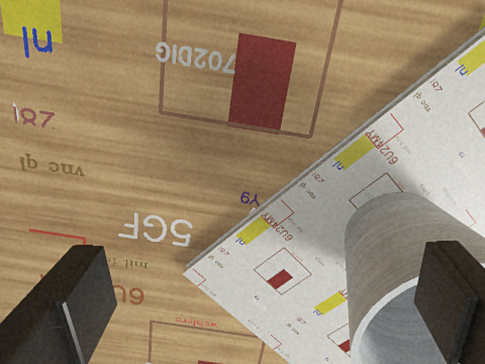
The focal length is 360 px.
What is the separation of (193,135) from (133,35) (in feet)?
0.197

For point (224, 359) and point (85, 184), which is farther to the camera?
point (224, 359)

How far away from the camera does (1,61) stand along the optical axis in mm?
201

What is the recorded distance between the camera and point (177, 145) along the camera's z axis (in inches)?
8.38

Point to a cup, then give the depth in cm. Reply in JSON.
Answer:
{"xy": [394, 268], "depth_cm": 13.8}

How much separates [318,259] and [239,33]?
14.2cm

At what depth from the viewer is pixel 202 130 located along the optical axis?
8.18 inches

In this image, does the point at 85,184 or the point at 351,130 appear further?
the point at 85,184

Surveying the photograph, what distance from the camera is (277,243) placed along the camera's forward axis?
223 mm

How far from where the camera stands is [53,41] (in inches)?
7.65

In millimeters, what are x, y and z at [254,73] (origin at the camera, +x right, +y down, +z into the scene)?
(6, -59, 192)

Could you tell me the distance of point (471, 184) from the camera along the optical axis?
0.197m

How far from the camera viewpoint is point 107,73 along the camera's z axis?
199 mm

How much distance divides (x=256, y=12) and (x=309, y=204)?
0.109m

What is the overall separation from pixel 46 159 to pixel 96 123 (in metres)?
0.042

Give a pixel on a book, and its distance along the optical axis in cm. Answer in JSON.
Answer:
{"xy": [426, 148], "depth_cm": 19.1}

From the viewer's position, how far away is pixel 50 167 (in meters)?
0.225

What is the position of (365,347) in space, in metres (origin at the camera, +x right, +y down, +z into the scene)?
(0.058, 0.078, 0.166)
